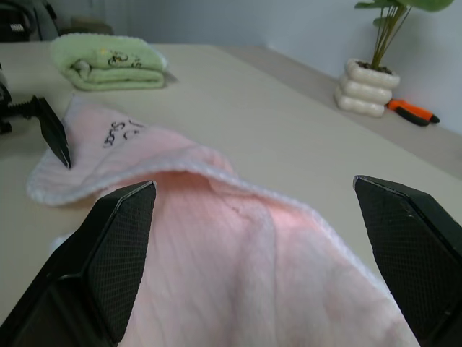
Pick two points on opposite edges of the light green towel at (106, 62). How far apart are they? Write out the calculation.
True span: about 16.1 cm
Opposite edges: (54, 62), (166, 62)
Span in the image = 166 - 54 = 112 px
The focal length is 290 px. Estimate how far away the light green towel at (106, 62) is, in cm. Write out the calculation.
Depth = focal length * true span / span in the image = 290 * 16.1 / 112 = 41.7 cm
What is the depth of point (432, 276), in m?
0.064
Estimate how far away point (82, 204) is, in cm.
23.4
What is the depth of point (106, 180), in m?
0.210
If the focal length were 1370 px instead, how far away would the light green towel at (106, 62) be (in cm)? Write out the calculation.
Depth = focal length * true span / span in the image = 1370 * 16.1 / 112 = 196.9 cm
